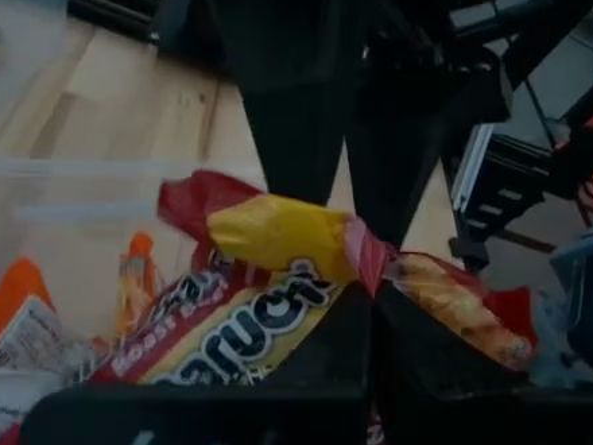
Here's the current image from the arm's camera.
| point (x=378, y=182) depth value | 6.4 inches |
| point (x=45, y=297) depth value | 10.0 inches |
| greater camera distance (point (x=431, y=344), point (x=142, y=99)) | Point (x=142, y=99) |
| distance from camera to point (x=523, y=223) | 93.6 inches |
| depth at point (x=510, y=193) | 28.9 inches |
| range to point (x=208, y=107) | 20.5 inches |
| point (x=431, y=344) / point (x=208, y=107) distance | 19.4 inches |
